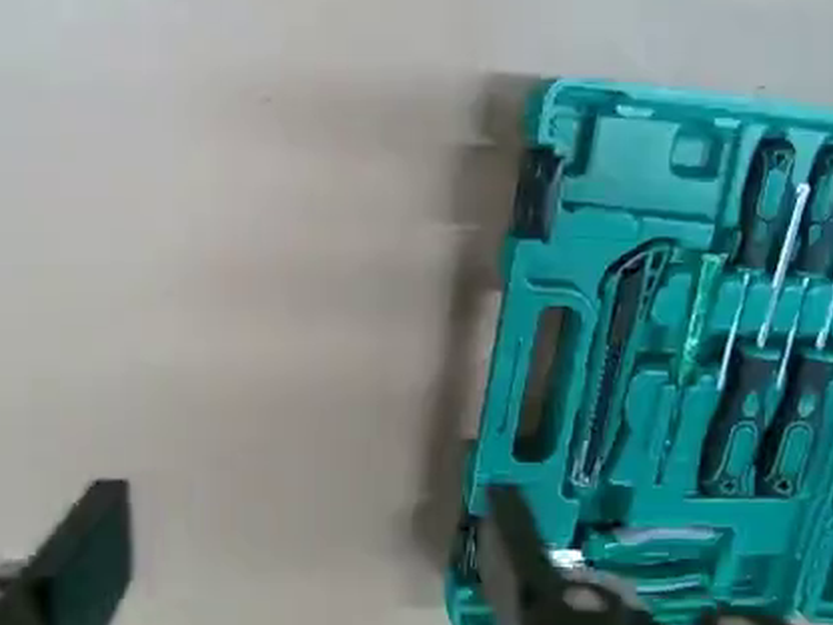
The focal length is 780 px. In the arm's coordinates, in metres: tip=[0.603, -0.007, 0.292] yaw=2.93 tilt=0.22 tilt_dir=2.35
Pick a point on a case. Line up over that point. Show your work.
Case: pixel (729, 347)
Where the gripper would land: (251, 223)
Gap right in the image ~ 0.290 m
Gap up in the image ~ -0.084 m
Image right, in the arm's axes = (cos(yaw), sin(yaw)) = (cos(2.93), sin(2.93)) = (-0.978, 0.210)
Image up, in the arm's axes = (-sin(yaw), cos(yaw)) = (-0.210, -0.978)
Move = gap right * image right + gap up * image up = 0.290 * (-0.978, 0.210) + (-0.084) * (-0.210, -0.978) = (-0.266, 0.143) m
Goal = tip + move = (0.603, -0.007) + (-0.266, 0.143) = (0.337, 0.136) m
Distance to move = sqrt((-0.266)**2 + 0.143**2) = 0.302 m
Lined up to begin with (within 0.02 m)? 0.302 >= 0.02, so no
